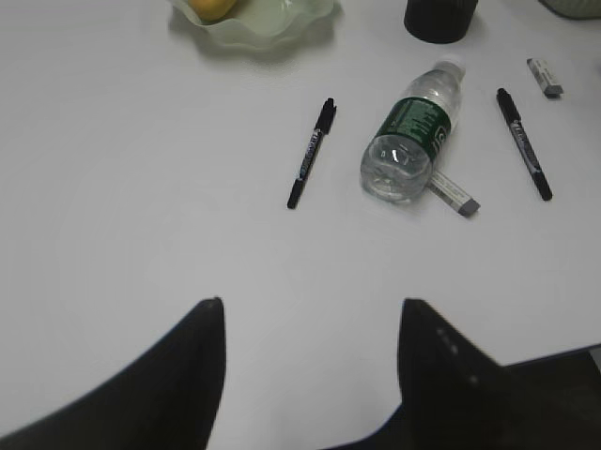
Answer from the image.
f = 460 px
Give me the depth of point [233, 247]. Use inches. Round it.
approximately 15 inches

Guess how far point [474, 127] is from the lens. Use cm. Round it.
approximately 48 centimeters

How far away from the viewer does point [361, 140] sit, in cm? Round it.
approximately 46 centimeters

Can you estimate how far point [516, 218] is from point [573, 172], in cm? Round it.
approximately 9 centimeters

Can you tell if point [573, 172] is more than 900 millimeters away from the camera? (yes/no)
no

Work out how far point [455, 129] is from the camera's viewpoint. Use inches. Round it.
approximately 19 inches

